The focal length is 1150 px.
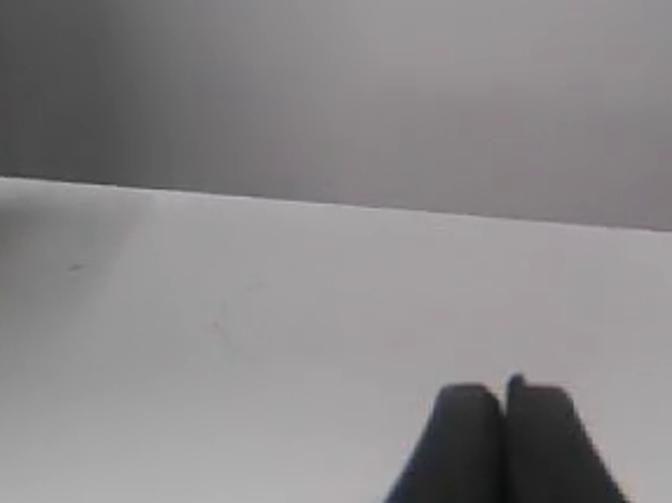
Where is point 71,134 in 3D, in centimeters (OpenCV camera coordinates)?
(-26.1, -11.8, 119.2)

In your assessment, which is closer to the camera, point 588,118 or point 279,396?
point 279,396

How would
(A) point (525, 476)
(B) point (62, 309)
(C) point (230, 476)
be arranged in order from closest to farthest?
(A) point (525, 476), (C) point (230, 476), (B) point (62, 309)

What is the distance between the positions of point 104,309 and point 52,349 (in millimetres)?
42

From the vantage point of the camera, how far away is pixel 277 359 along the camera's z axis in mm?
603

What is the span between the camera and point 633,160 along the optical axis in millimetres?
1054

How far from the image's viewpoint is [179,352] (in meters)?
0.61

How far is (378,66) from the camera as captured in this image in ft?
3.51

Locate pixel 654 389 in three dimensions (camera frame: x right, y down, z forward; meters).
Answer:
(0.162, 0.071, 0.580)

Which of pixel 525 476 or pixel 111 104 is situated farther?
pixel 111 104

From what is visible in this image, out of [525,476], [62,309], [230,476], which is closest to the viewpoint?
[525,476]

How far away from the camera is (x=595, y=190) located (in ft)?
3.54

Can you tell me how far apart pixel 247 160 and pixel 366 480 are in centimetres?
66.9

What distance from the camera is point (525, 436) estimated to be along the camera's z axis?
0.10 metres

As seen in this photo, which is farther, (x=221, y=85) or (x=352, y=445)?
(x=221, y=85)

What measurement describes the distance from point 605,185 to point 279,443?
2.030 ft

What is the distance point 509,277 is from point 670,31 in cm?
41.5

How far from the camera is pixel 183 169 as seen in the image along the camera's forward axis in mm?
1177

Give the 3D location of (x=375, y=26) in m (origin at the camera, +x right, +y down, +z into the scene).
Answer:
(0.035, -0.206, 1.049)

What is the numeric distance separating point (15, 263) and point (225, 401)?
0.18 m

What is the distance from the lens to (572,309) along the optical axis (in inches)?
25.41

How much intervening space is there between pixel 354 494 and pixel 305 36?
63.7cm

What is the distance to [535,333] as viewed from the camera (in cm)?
62.4
